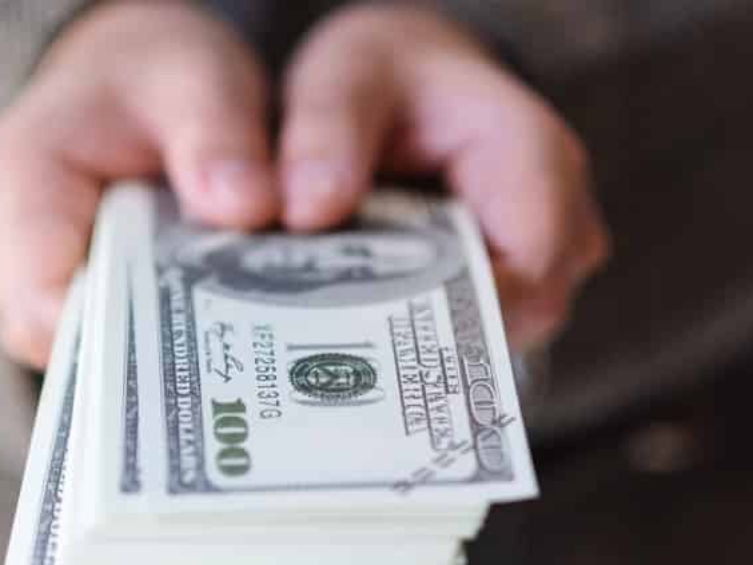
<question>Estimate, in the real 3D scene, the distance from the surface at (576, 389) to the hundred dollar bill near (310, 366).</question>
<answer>12.7 cm</answer>
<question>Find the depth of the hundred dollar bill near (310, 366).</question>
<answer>35.6 cm</answer>
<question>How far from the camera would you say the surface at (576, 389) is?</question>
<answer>46.7 cm</answer>
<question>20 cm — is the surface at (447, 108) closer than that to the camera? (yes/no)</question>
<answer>no</answer>
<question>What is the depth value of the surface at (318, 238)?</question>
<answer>40.1 cm</answer>
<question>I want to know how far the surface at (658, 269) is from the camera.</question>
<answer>46.0 cm</answer>
